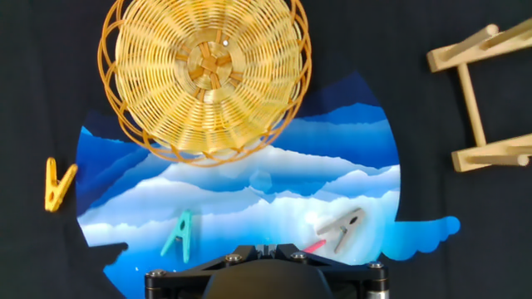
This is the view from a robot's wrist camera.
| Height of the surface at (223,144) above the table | 0.9 inches |
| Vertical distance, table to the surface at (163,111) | 0.6 inches |
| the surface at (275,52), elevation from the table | 0.6 inches |
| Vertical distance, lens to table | 16.5 inches |
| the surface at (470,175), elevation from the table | 0.0 inches |
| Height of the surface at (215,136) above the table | 0.6 inches |
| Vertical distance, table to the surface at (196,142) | 0.9 inches |
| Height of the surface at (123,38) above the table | 1.1 inches |
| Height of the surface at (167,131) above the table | 0.9 inches |
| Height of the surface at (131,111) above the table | 1.1 inches |
